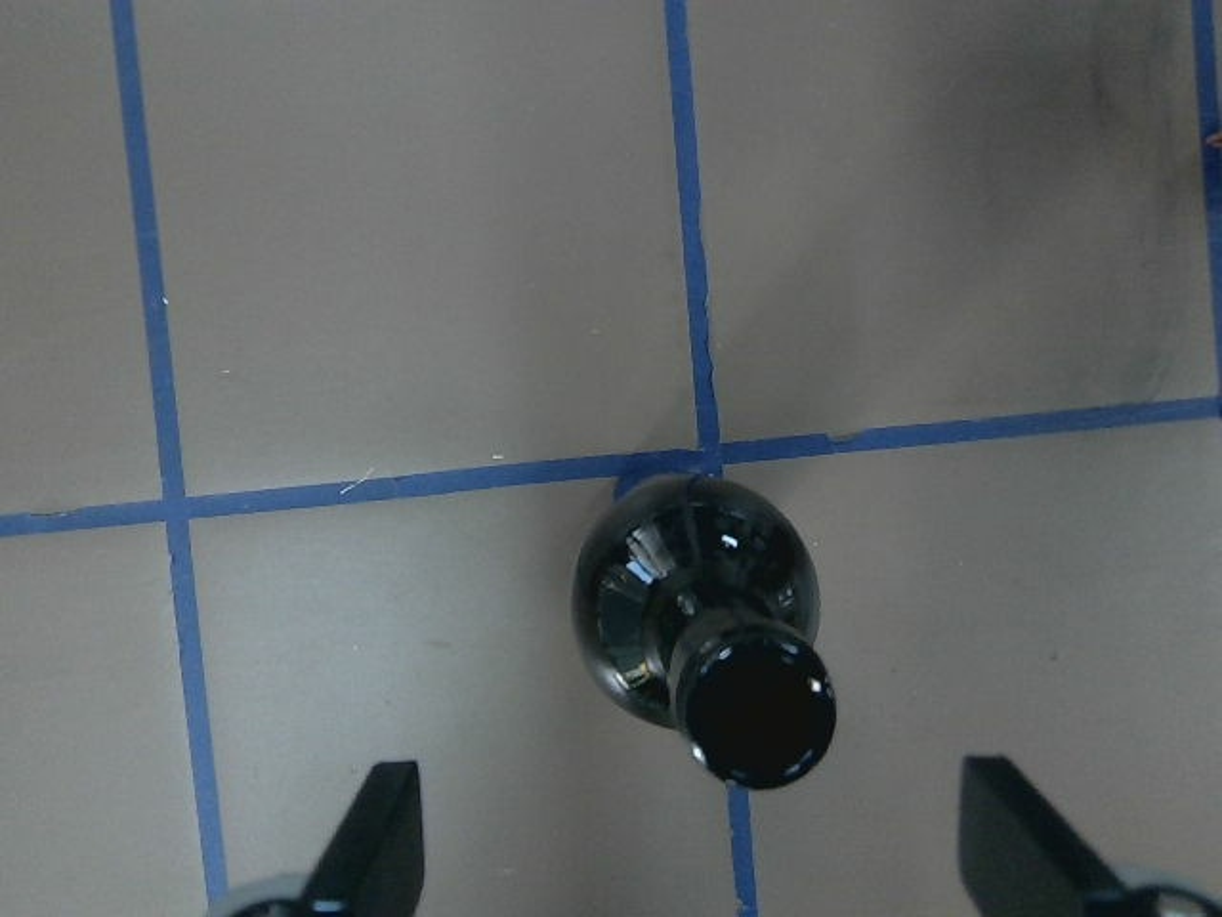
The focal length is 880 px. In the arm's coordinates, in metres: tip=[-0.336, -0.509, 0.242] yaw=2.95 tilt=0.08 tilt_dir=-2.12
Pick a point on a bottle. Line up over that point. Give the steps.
Bottle: at (694, 583)
Going straight down, the gripper lands at: (655, 672)
Offset right in the picture ≈ 0.008 m
Offset up in the picture ≈ 0.025 m
Picture right, in the arm's axes = (cos(yaw), sin(yaw)) = (cos(2.95), sin(2.95)) = (-0.982, 0.190)
Picture up, in the arm's axes = (-sin(yaw), cos(yaw)) = (-0.190, -0.982)
Move = offset right × picture right + offset up × picture up = 0.008 × (-0.982, 0.190) + 0.025 × (-0.190, -0.982) = (-0.013, -0.023) m
Target = tip + move = (-0.336, -0.509) + (-0.013, -0.023) = (-0.349, -0.532) m
Length of the move = √((-0.013)² + (-0.023)²) = 0.026 m
Lined up before the move (within 0.02 m)? 0.026 ≥ 0.02, so no
